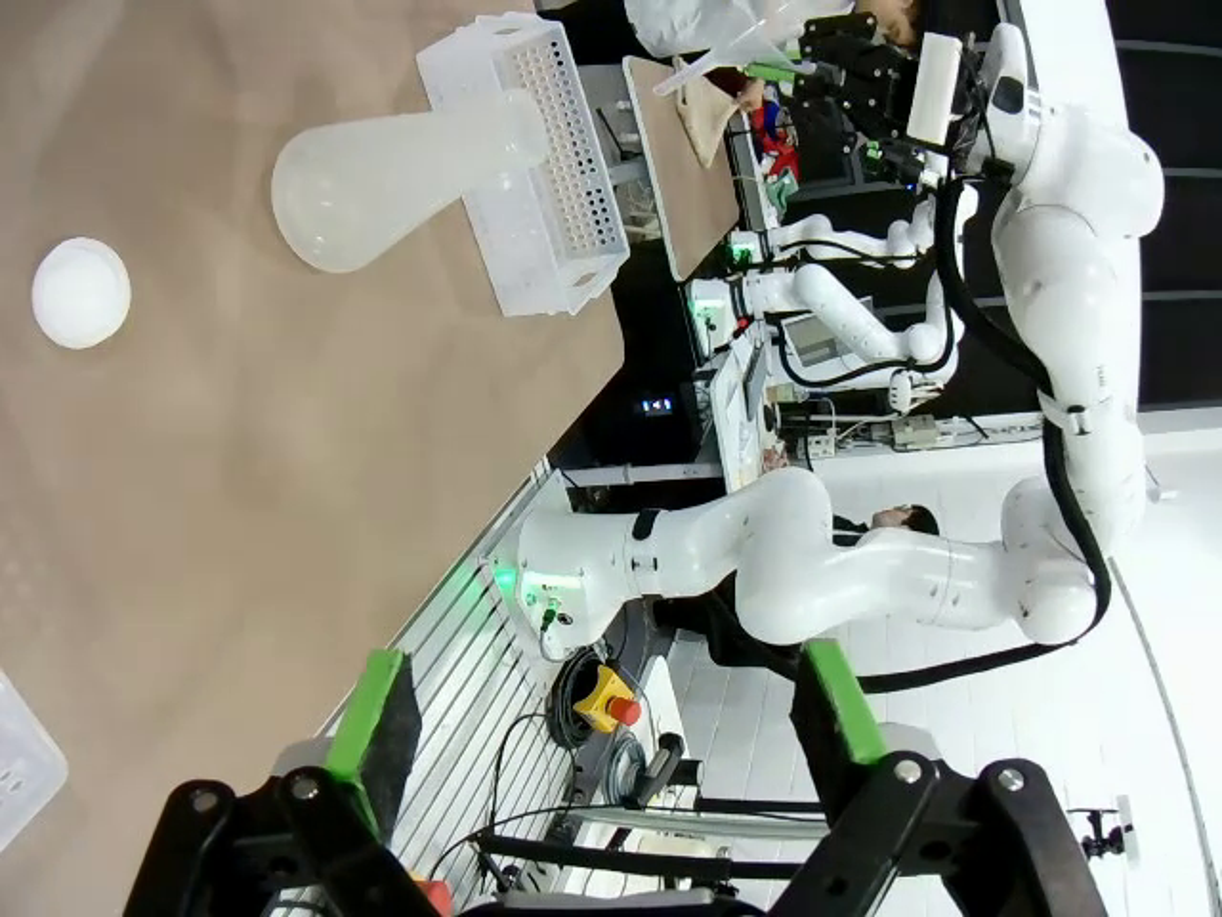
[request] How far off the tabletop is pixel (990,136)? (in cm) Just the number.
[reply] 44.9
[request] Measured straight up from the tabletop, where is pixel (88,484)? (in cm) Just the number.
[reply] 0.0
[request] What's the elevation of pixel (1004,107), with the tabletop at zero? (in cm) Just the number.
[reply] 46.2
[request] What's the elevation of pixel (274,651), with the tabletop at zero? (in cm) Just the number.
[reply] 0.0
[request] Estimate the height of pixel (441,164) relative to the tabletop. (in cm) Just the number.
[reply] 11.8
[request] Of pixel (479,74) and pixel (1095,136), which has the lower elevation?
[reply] pixel (479,74)
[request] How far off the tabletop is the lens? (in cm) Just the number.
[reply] 32.2
